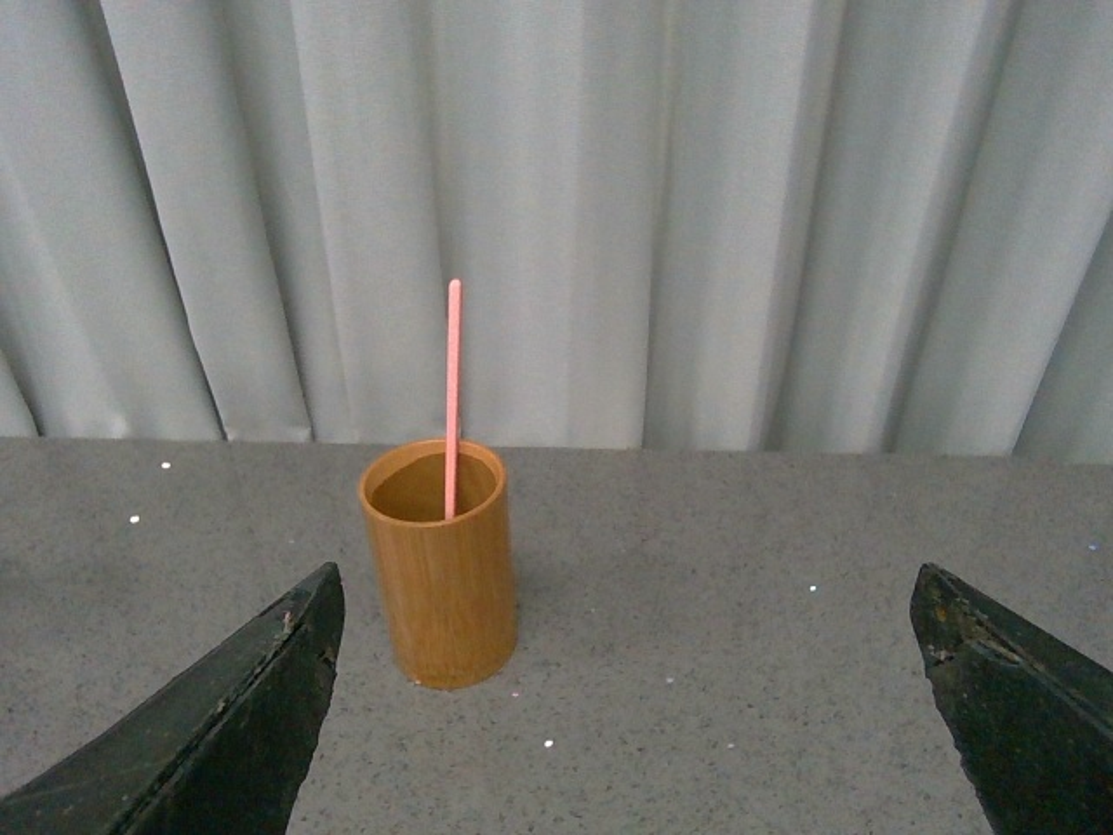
1. distance from camera to the holder? Give it in cm.
36.4 cm.
2. How long is the holder in reality? Give it in cm.
15.1 cm.
3. gripper aperture needed for the holder? Give it in cm.
7.2 cm.
